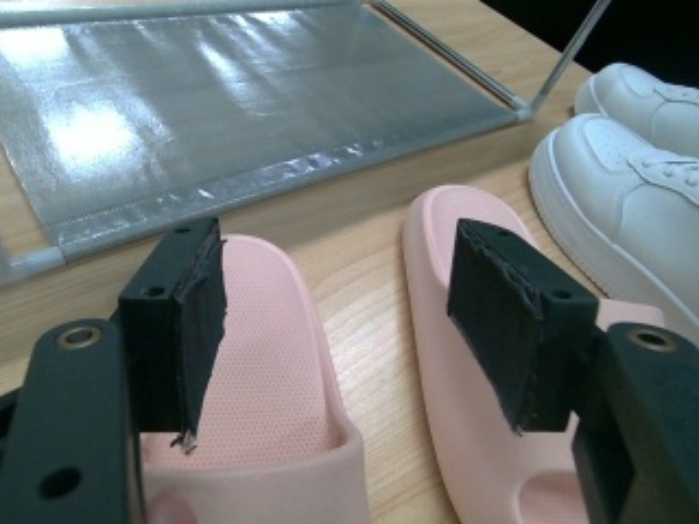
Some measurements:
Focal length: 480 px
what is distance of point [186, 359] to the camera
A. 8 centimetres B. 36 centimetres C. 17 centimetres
A
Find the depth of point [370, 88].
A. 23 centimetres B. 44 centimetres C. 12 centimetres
B
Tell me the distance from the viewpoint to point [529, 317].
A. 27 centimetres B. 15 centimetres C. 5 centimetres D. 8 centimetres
D
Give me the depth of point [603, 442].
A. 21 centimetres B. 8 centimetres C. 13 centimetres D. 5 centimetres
B
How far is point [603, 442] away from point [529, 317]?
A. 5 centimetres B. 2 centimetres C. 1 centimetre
B
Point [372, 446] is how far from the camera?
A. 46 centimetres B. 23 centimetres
B
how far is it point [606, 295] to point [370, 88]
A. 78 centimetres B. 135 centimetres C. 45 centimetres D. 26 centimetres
D
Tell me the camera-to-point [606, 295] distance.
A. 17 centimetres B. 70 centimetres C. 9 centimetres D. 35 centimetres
D
